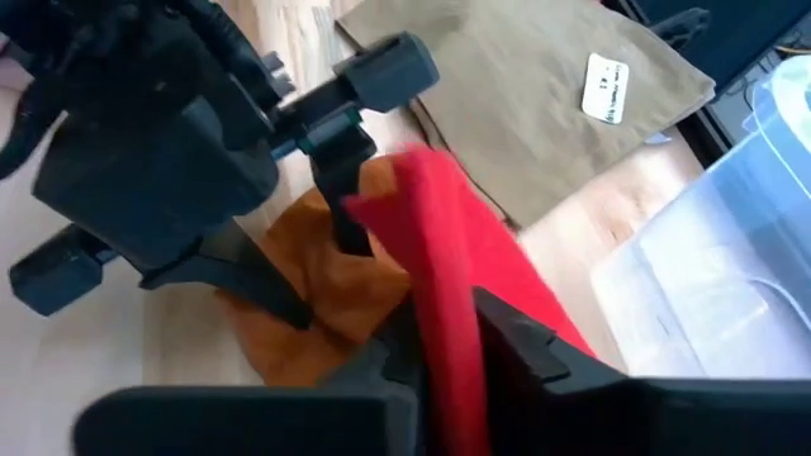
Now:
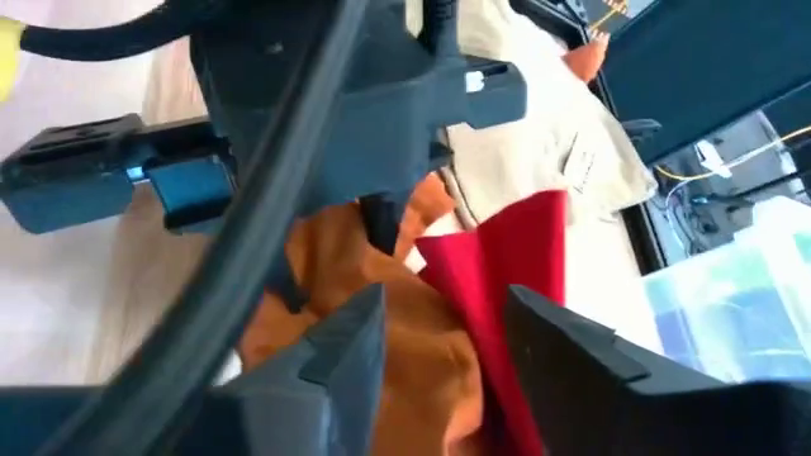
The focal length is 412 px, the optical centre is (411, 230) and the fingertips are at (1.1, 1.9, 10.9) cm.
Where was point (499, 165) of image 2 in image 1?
[496, 122]
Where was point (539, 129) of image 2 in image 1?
[534, 71]
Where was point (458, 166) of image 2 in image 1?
[446, 138]
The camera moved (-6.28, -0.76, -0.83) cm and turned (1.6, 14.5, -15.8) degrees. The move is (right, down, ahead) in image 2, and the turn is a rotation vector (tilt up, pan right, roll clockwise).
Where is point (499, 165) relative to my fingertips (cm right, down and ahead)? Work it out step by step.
In image 1: (496, 122)
Lens distortion: small
Without the rotation = (496, 122) rotated by (-1.6, -14.5, 15.8) degrees = (415, 149)
Parallax in x = 415 - 499 = -84 px
Pixels from centre = 415 - 411 = 4 px
Depth = (focal length × move right - pixels from centre × move ahead) / parallax = (412 × (-6.28) - 4 × (-0.83)) / (-84) = (-2587.36 - (-3.32)) / (-84) = -2584.04 / (-84) = 30.8 cm
Right of the camera = (x - centre x) × depth / focal length = (499 - 411) × 30.8 / 412 = 6.6 cm
Down from the camera = (y - centre y) × depth / focal length = (165 - 230) × 30.8 / 412 = -4.9 cm
Offset = (right, down, depth) - fingertips = (6.6, -4.9, 30.8) - (1.1, 1.9, 10.9) = (5.5, -6.8, 19.9) cm
Would the fingertips close on that exact spot? no
